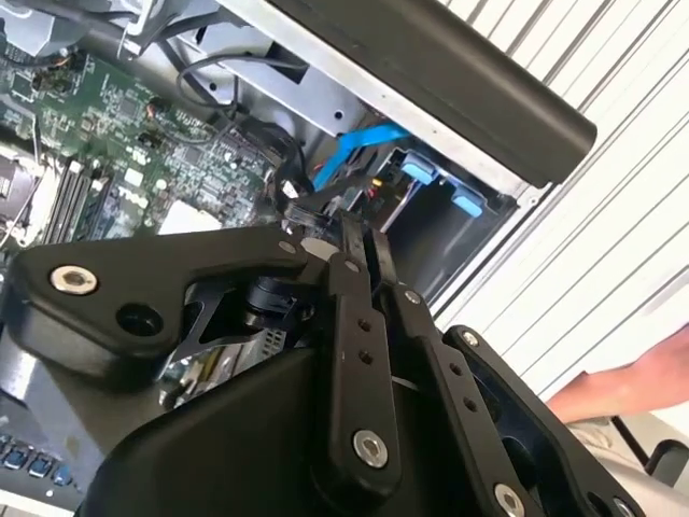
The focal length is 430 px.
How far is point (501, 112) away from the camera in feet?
0.62

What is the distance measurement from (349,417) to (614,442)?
3.677 ft

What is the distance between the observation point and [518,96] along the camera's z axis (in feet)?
0.61

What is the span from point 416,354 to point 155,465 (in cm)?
6.2

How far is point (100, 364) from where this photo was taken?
0.212 feet

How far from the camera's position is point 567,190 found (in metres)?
0.38

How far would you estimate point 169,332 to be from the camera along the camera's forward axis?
0.07 m

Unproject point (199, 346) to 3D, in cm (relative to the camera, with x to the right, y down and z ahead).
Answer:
(-3.3, 2.1, 9.8)

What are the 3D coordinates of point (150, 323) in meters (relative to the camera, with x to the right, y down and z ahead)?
(-0.033, 0.011, 0.073)

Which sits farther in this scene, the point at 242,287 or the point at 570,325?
the point at 570,325

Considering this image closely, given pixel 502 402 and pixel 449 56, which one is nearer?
pixel 502 402

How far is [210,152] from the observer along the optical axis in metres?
0.35

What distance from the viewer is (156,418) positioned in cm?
6.4

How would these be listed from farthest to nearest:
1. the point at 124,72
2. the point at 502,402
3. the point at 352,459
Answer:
the point at 124,72
the point at 502,402
the point at 352,459

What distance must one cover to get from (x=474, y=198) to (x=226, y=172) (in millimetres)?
223

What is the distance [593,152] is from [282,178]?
0.861 feet

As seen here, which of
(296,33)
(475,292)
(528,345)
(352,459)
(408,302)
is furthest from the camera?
(528,345)

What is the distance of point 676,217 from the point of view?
0.39 metres

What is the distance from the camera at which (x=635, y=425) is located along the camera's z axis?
0.95 meters

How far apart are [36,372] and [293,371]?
0.04 metres

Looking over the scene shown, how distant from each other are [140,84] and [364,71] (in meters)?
0.23

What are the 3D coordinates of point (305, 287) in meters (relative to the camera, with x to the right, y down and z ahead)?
(-0.010, 0.008, 0.113)

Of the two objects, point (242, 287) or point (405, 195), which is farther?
point (405, 195)
